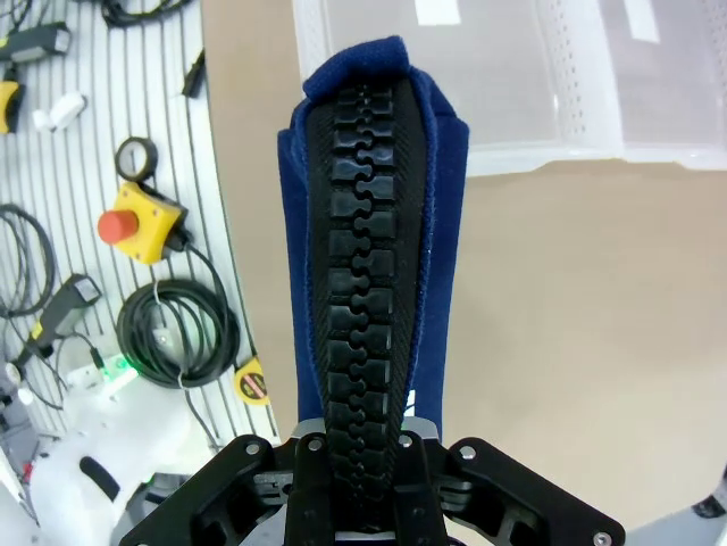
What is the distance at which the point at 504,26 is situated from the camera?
289 mm

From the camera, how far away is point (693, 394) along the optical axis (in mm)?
362

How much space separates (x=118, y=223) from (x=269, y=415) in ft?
1.026

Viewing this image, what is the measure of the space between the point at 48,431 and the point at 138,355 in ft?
1.164

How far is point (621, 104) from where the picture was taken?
29.6 cm

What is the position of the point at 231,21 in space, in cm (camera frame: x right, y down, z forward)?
(-11.6, -22.8, 30.0)

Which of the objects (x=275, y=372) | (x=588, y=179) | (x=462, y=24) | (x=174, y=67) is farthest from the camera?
(x=174, y=67)

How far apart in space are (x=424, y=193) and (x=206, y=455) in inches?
23.28

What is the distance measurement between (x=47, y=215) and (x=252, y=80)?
1.403ft

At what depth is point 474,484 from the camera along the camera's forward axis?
9.4 centimetres

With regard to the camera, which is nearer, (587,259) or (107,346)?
(587,259)

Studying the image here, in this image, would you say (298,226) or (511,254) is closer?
(298,226)

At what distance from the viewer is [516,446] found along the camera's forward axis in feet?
1.260

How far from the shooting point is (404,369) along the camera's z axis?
0.086m

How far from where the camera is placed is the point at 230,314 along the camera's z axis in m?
0.503

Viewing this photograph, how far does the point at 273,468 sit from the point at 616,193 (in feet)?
1.168

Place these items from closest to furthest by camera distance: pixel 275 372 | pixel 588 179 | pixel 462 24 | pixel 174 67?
pixel 462 24, pixel 588 179, pixel 275 372, pixel 174 67

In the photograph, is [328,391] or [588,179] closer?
[328,391]

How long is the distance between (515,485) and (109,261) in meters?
0.576

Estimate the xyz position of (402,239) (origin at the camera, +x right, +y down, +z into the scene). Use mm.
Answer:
(7, -8, 78)

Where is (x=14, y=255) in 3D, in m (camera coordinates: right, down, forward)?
(-0.572, -0.042, 0.501)

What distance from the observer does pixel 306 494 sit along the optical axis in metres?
0.085

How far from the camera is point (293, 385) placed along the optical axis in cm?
37.7
